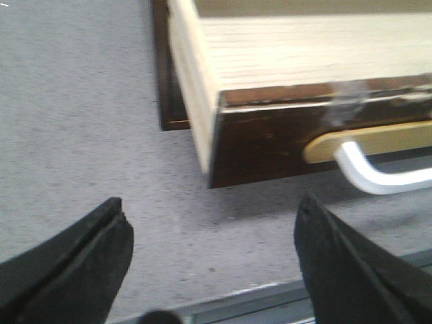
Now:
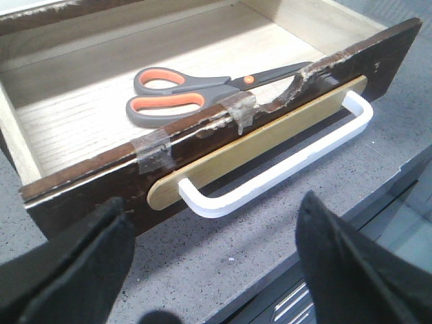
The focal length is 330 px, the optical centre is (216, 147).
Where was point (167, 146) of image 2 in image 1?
[362, 100]
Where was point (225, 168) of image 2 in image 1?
[389, 146]
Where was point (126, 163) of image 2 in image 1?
[319, 103]
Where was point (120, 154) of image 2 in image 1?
[316, 92]
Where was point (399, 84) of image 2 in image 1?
out of view
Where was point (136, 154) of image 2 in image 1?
[331, 98]
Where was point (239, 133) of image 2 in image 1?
[429, 116]
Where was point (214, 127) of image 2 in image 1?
[410, 99]
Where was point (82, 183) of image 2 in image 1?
[275, 108]
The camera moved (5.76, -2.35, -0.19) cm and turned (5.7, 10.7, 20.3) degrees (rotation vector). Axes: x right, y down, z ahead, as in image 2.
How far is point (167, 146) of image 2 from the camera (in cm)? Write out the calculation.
Same point in image 1: (362, 100)
Lens distortion: small
With the camera's turn undone = (362, 100) rotated by (-5.7, -10.7, -20.3) degrees = (275, 100)
Parallax in x = 275 - 167 = 108 px
Pixels from centre = 275 - 216 = 59 px
Depth = (focal length · move right - pixels from centre · move ahead) / parallax = (330 · 5.76 - 59 · (-0.19)) / 108 = (1900.8 - (-11.21)) / 108 = 1912.01 / 108 = 17.7 cm
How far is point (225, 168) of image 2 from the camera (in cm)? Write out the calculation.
Same point in image 1: (389, 146)
Lens distortion: small
With the camera's turn undone = (389, 146) rotated by (-5.7, -10.7, -20.3) degrees = (313, 132)
Parallax in x = 313 - 225 = 88 px
Pixels from centre = 313 - 216 = 97 px
Depth = (focal length · move right - pixels from centre · move ahead) / parallax = (330 · 5.76 - 97 · (-0.19)) / 88 = (1900.8 - (-18.43)) / 88 = 1919.23 / 88 = 21.8 cm
